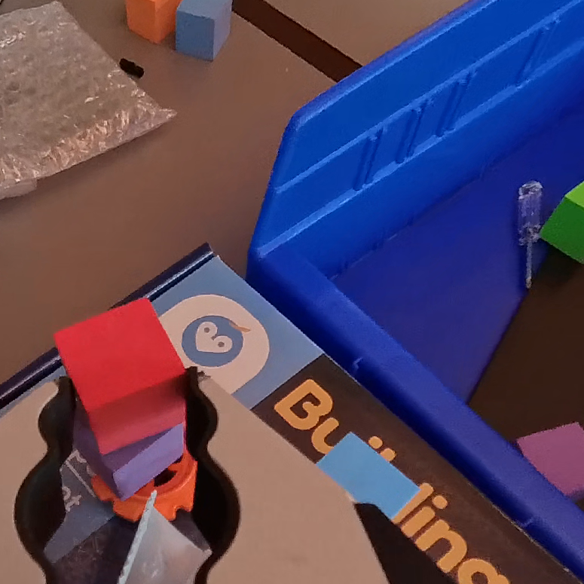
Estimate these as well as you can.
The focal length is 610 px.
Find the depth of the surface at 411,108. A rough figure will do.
0.28 m
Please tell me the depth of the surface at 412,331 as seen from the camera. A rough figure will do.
0.31 m
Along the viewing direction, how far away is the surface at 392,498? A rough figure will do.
0.19 m
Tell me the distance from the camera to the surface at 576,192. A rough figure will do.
0.33 m
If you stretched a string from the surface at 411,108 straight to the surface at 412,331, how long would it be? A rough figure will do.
0.09 m
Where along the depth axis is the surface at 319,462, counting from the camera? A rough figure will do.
0.20 m
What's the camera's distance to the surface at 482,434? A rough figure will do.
0.23 m
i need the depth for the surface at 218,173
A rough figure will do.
0.36 m
